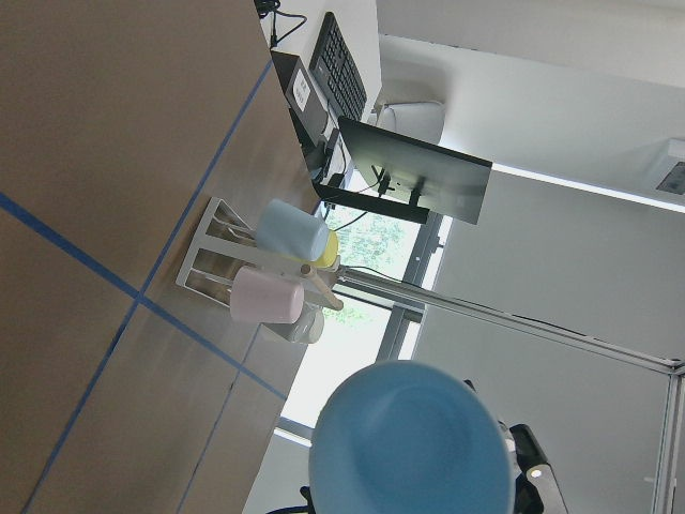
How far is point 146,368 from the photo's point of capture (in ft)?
2.153

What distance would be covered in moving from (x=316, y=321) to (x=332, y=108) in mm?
712

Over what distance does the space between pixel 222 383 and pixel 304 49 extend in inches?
28.09

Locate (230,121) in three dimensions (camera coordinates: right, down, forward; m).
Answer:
(-0.155, -0.190, 0.685)

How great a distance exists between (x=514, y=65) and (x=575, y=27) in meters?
0.286

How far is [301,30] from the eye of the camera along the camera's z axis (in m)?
1.036

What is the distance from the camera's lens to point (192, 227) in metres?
0.669

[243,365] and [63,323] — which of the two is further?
[243,365]

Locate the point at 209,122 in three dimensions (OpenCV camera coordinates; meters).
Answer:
(-0.172, -0.176, 0.639)

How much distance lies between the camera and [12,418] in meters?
0.467

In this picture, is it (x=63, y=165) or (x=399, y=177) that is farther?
(x=399, y=177)

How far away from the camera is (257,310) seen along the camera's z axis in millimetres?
645

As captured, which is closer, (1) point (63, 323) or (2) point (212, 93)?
(1) point (63, 323)

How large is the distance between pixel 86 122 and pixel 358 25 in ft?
3.469

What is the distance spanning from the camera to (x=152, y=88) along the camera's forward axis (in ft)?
1.716

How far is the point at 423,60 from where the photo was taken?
2304 millimetres

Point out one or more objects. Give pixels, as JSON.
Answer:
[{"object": "cup", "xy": [412, 439]}]

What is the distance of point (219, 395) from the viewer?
90.3 centimetres
